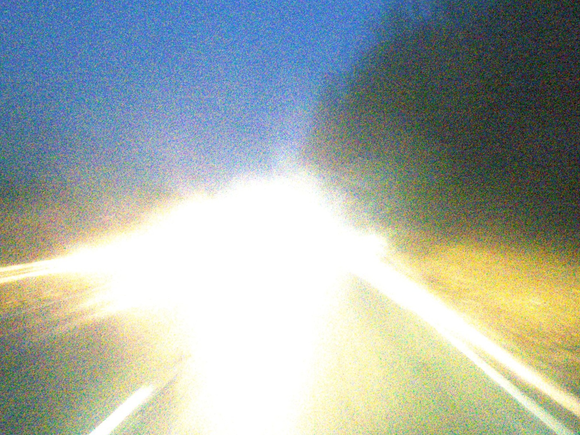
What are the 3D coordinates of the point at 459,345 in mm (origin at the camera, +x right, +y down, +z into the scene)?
(2214, 1591, 8423)

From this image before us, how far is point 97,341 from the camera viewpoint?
8.83m

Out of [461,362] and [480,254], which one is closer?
[461,362]

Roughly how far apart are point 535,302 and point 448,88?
63.4ft

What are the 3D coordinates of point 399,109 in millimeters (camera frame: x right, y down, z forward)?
(5844, -5504, 34700)

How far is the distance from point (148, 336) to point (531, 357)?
5159 mm

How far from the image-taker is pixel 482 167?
1153 inches

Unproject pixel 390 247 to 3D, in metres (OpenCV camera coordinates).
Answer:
(5.15, 1.45, 33.18)

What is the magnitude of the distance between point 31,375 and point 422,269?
1577cm

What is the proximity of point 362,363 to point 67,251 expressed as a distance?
54491 mm

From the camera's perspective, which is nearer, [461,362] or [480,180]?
[461,362]

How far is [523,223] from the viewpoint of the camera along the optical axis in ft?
55.2

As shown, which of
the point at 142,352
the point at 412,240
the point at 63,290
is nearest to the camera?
the point at 142,352

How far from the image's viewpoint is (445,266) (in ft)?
61.6

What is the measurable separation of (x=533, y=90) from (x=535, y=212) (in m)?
5.38

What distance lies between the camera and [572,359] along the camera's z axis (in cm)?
683

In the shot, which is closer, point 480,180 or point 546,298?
point 546,298

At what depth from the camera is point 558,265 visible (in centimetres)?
1143

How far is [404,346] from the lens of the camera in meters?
8.31

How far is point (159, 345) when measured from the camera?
8.30 m

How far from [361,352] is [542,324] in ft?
10.3

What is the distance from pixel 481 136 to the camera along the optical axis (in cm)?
2513

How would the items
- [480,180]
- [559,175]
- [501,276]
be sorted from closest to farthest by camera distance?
[501,276], [559,175], [480,180]
